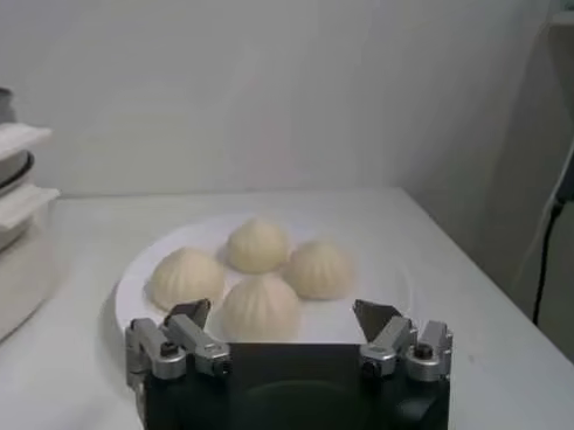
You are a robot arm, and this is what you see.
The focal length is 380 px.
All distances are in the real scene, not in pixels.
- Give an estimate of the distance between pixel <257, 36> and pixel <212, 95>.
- Around 114 millimeters, point to point.
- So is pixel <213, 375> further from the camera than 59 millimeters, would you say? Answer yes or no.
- yes
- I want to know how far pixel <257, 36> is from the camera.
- Somewhere near 588 millimeters.
